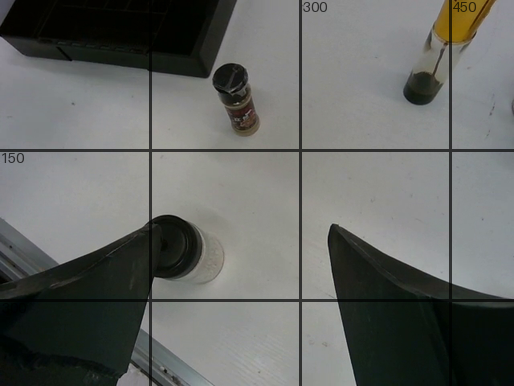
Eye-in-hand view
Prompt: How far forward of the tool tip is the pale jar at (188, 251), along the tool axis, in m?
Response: 0.068 metres

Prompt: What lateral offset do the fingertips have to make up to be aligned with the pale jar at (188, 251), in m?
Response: Left by 0.060 metres

